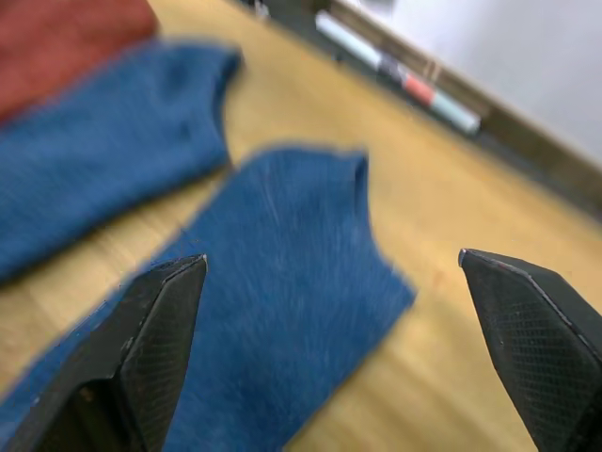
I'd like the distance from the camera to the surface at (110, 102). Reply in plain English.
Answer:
From where the picture was taken, the surface at (110, 102) is about 19.6cm away.
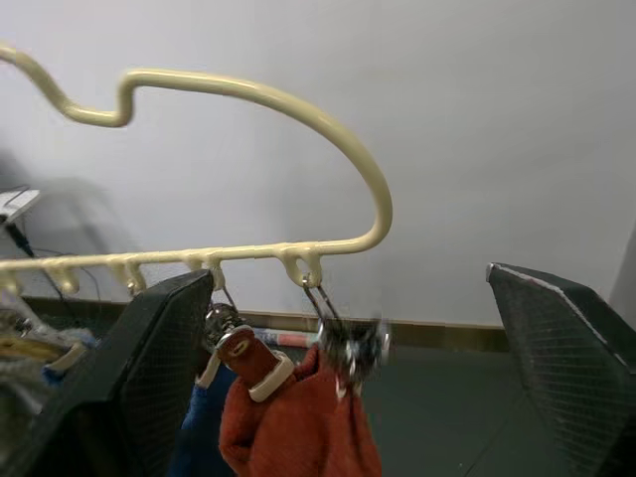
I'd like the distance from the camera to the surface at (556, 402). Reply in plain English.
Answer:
From where the picture was taken, the surface at (556, 402) is about 7.6cm away.
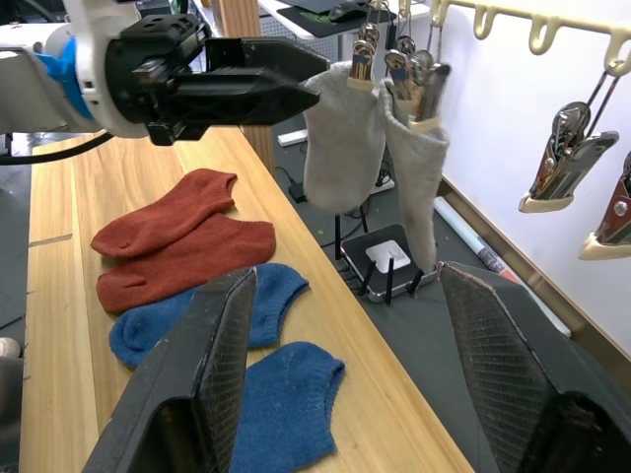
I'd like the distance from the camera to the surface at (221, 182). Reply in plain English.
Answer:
From where the picture was taken, the surface at (221, 182) is about 50.3cm away.
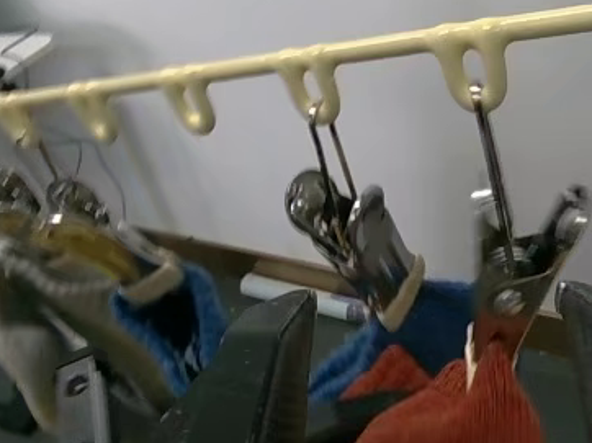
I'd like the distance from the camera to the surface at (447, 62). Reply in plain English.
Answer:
From where the picture was taken, the surface at (447, 62) is about 13.9cm away.
